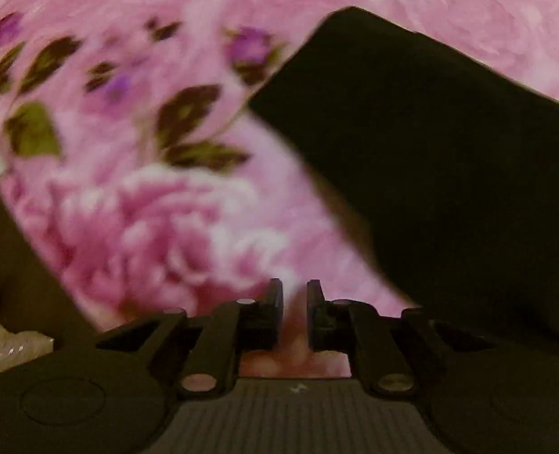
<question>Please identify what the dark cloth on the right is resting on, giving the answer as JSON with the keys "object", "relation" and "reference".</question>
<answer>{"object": "dark cloth", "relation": "on", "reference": "pink floral fabric"}</answer>
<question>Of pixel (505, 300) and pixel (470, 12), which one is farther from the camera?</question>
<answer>pixel (470, 12)</answer>
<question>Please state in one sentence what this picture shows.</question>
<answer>The picture shows a robotic gripper positioned above a pink floral fabric on which a piece of dark cloth is lying.</answer>
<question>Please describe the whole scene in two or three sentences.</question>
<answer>A pink fabric printed with flowers and dark leaves covers most of the view, and a dark, plain cloth lies across its right side. The two black jaws of a gripper extend into the view from the bottom edge. At the left, beyond the edge of the floral fabric, a dark brownish surface is visible, along with part of a pale object.</answer>
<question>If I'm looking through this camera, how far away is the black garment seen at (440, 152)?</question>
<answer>17.8 cm</answer>
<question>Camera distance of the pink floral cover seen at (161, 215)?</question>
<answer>18.1 cm</answer>
